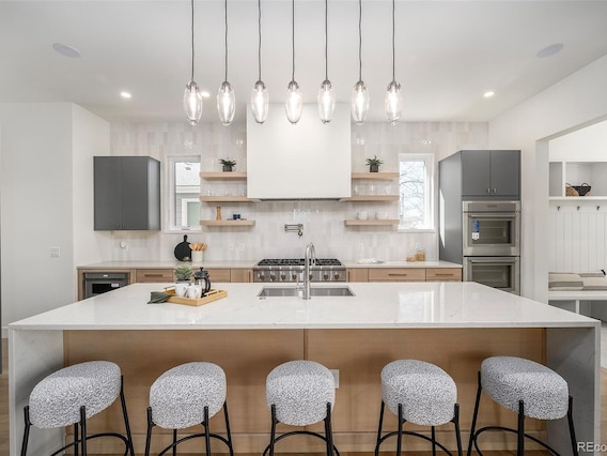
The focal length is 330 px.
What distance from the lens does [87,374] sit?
5.29 ft

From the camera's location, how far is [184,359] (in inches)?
77.8

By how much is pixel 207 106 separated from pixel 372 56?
81.6 inches

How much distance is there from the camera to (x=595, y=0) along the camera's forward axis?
2.21 m

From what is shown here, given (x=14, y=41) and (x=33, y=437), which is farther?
(x=14, y=41)

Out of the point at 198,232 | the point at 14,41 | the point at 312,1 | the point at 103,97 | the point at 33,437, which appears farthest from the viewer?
the point at 198,232

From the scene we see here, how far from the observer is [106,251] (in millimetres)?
4600

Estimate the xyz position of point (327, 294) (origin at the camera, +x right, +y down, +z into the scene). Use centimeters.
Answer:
(19, 52, 259)

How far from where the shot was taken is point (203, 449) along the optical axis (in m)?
2.02

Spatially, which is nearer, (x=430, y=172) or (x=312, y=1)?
(x=312, y=1)

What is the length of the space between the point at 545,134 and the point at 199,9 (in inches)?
145

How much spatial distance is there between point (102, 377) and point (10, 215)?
3558 millimetres

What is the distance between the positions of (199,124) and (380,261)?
313 cm

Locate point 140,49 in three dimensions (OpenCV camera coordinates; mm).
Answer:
(-1369, -1496, 2800)

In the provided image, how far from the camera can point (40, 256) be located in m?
3.97

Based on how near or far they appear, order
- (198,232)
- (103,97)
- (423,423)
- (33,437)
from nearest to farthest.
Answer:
1. (423,423)
2. (33,437)
3. (103,97)
4. (198,232)

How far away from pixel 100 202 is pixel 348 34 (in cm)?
363

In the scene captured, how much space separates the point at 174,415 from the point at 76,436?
0.75 meters

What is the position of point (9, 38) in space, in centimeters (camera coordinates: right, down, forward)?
(-233, -150, 264)

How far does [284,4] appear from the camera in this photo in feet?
7.42

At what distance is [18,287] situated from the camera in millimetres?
4007

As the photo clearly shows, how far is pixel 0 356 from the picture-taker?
3.11 meters

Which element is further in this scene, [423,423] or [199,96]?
[199,96]
